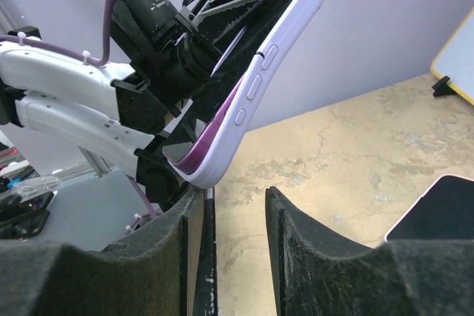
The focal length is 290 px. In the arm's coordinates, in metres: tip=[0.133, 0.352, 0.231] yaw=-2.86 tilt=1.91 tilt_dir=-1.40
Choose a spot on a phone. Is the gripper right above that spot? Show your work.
Phone: pixel (455, 212)
Going straight down, the gripper lands: below the image
Gap right in the image: about 0.205 m
Gap up in the image: about 0.133 m
Image right, in the arm's axes = (cos(yaw), sin(yaw)) = (cos(-2.86), sin(-2.86)) = (-0.961, -0.278)
Image up, in the arm's axes = (-sin(yaw), cos(yaw)) = (0.278, -0.961)
Move = gap right * image right + gap up * image up = 0.205 * (-0.961, -0.278) + 0.133 * (0.278, -0.961) = (-0.160, -0.185) m
Goal = tip + move = (0.133, 0.352) + (-0.160, -0.185) = (-0.027, 0.167) m
Distance to move = sqrt((-0.160)^2 + (-0.185)^2) = 0.245 m
Lined up (within 0.02 m)? 0.245 >= 0.02, so no
